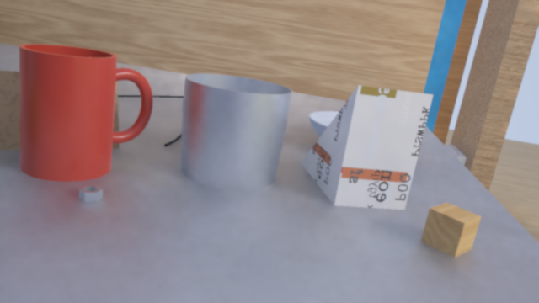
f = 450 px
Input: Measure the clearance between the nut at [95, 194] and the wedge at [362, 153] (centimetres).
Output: 17.6
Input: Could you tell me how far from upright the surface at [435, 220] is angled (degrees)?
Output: 0
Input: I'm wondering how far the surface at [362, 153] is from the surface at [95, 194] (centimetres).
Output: 19.8
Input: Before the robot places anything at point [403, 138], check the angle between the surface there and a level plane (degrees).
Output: 90
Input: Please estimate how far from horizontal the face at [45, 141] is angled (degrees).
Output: 90
